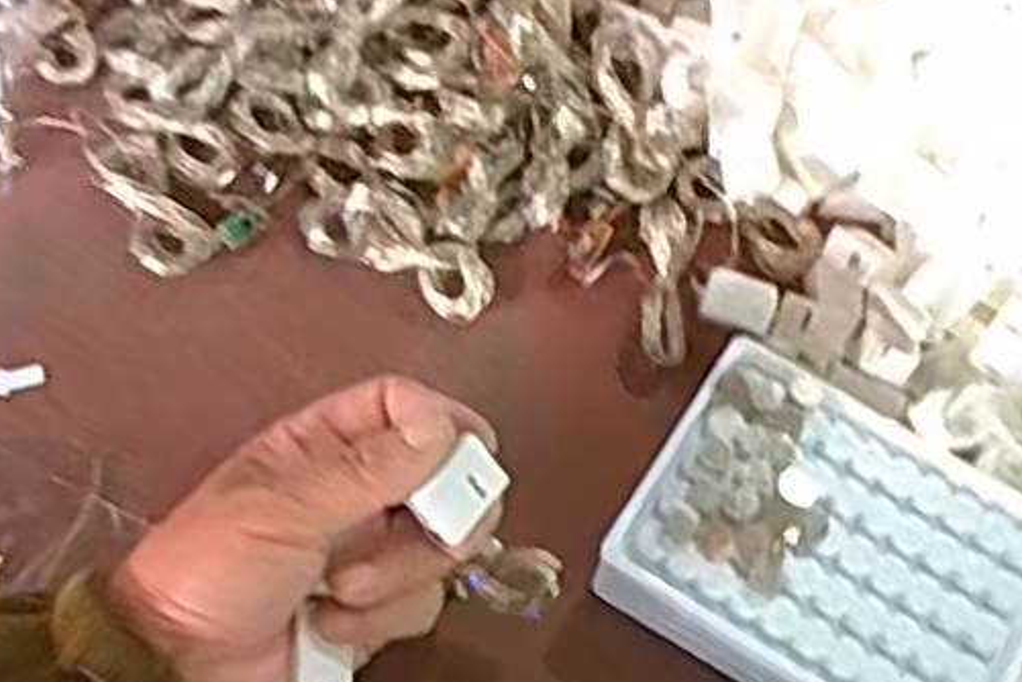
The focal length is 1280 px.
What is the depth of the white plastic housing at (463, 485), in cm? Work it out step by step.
Edges: (494, 453), (426, 533)
True span ~ 3.0 cm
Span in the image = sqrt((494 - 426)**2 + (533 - 453)**2) = 105 px
Distance = focal length * true span / span in the image = 1280 * 3.0 / 105 = 36.6 cm
